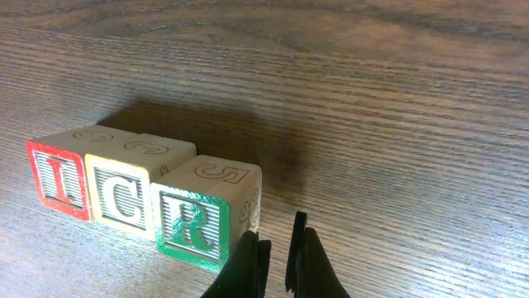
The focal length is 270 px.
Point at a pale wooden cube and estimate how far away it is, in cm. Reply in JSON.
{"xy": [147, 156], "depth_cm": 10.1}
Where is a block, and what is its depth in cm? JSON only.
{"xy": [207, 194], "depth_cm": 8.5}
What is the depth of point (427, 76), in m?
0.080
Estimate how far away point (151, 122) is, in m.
0.120
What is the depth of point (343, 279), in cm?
11.2
